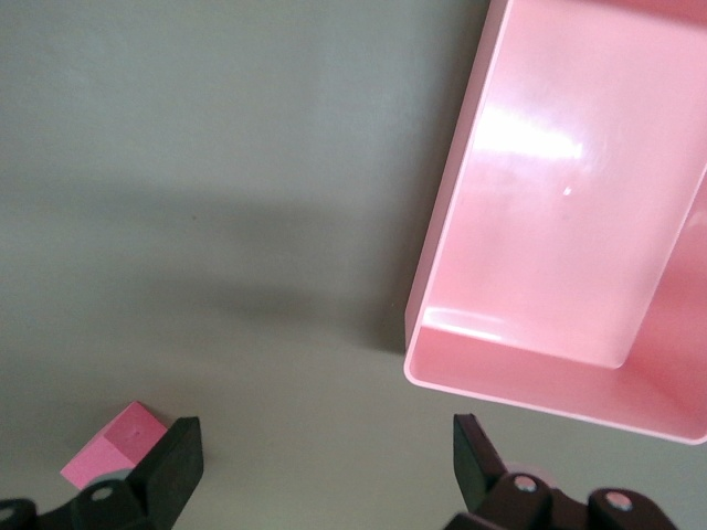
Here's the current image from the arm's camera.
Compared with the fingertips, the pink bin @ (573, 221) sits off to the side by 0.207 meters right.
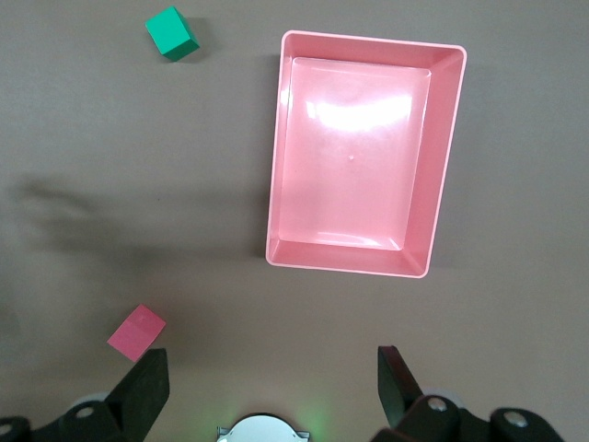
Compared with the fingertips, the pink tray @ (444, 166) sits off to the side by 0.217 meters right.
